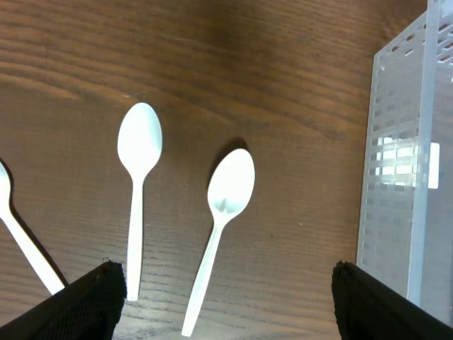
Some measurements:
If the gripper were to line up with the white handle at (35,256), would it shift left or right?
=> left
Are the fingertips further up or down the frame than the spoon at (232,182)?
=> down
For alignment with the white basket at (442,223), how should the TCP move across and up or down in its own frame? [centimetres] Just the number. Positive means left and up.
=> (-21.8, -10.9)
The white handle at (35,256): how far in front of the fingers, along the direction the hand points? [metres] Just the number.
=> 0.123
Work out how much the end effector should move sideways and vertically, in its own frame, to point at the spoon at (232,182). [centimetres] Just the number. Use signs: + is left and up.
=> (-0.7, -5.5)
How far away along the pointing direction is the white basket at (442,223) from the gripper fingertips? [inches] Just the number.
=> 7.1
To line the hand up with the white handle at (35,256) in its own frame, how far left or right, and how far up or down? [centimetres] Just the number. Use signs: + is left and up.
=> (15.6, -10.2)
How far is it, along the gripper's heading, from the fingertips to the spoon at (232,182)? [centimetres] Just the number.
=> 16.5
